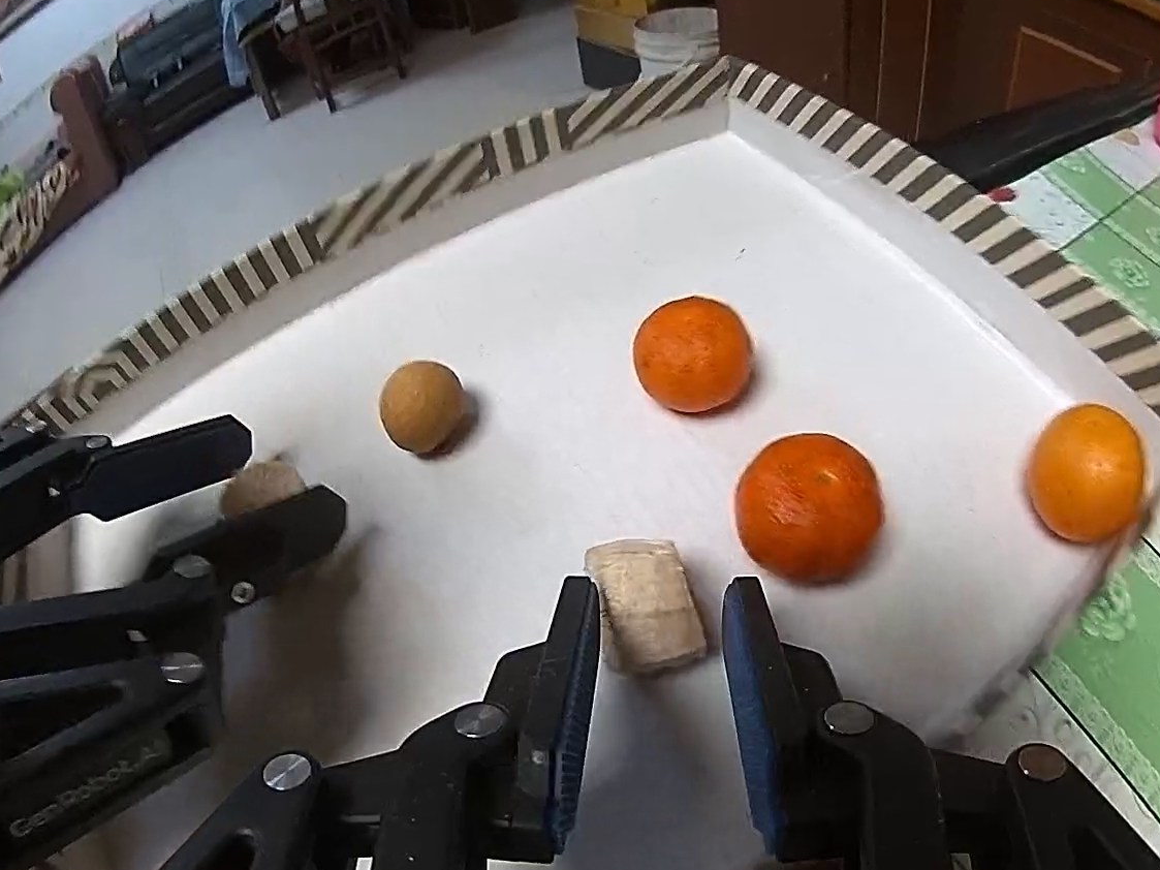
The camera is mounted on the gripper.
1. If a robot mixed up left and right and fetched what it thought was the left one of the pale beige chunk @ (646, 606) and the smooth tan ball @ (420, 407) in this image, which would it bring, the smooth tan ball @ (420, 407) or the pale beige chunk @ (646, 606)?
The pale beige chunk
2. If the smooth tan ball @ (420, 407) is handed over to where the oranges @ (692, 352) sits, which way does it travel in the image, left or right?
Right
